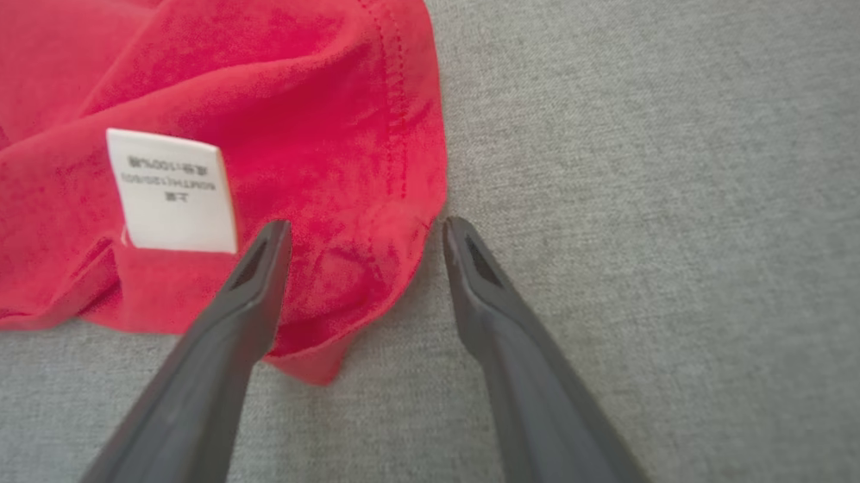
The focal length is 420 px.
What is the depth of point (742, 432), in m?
0.079
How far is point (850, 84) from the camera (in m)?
0.109
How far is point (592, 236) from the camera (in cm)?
10.5
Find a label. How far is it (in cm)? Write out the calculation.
Position in the image: (173, 192)
Edges: (117, 187), (229, 194)
Apparent span = √((229 − 117)² + (194 − 187)²) = 112 px
True span ≈ 2.7 cm
Distance from the camera = focal length × true span ÷ apparent span = 420 × 2.7 ÷ 112 = 10.1 cm
